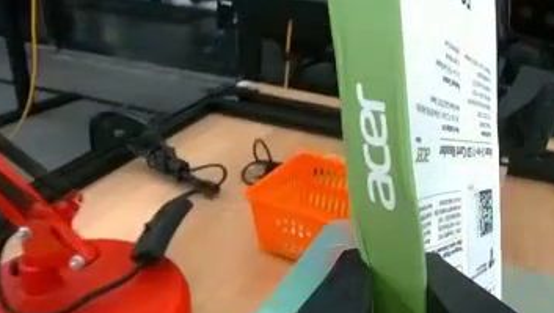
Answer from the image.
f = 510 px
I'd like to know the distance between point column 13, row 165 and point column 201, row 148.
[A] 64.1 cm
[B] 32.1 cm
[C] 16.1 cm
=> B
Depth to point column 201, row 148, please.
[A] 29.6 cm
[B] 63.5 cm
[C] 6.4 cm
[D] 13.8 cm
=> B
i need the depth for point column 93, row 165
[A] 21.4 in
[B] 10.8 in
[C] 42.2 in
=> A
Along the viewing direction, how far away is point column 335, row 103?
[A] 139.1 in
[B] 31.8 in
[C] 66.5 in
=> B
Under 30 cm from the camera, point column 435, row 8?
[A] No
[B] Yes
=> B
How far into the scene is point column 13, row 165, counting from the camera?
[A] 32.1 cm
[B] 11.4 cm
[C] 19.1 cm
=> A
